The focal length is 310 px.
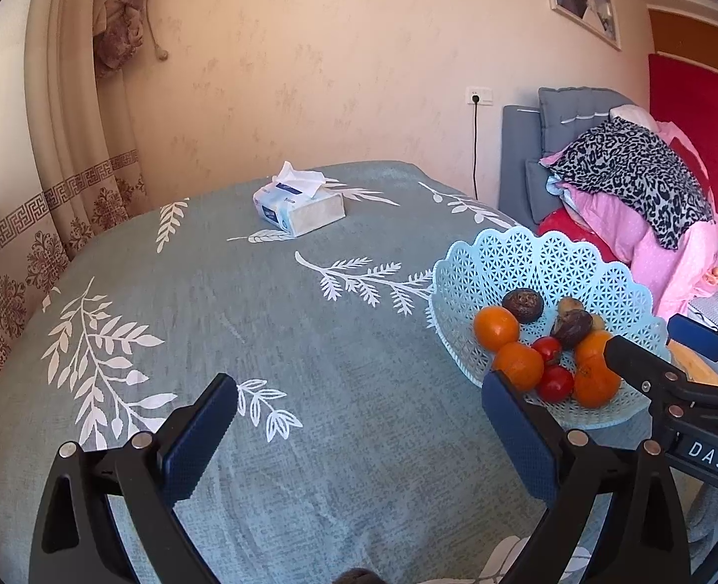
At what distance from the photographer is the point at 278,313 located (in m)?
0.295

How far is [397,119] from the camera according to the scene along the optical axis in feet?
3.800

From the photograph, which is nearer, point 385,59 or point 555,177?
point 385,59

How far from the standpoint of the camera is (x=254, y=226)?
17.87 inches

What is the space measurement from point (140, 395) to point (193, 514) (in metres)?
0.127

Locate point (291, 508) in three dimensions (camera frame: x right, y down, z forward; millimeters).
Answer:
(-40, 129, 146)

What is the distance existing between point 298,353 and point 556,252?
10.69 inches

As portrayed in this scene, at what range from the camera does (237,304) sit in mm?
307

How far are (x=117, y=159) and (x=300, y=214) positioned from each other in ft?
3.110

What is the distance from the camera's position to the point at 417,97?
1.126 metres

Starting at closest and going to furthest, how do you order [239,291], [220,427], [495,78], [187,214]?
[220,427]
[239,291]
[187,214]
[495,78]

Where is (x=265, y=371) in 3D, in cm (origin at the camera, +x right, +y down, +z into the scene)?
(-7.7, 6.6, 23.8)

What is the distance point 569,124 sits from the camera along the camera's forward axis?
1.124 m

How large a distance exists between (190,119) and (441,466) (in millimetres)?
1235

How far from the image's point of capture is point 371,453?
177 millimetres

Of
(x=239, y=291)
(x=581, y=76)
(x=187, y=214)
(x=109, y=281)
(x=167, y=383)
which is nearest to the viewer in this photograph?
(x=167, y=383)

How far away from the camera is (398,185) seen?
1.796ft

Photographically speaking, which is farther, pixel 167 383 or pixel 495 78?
pixel 495 78

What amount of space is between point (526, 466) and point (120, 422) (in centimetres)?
28.8

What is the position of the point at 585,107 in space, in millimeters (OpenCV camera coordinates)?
(1266, -1022, 1116)

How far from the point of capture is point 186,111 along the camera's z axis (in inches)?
33.61

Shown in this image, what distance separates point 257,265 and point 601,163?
154.6cm
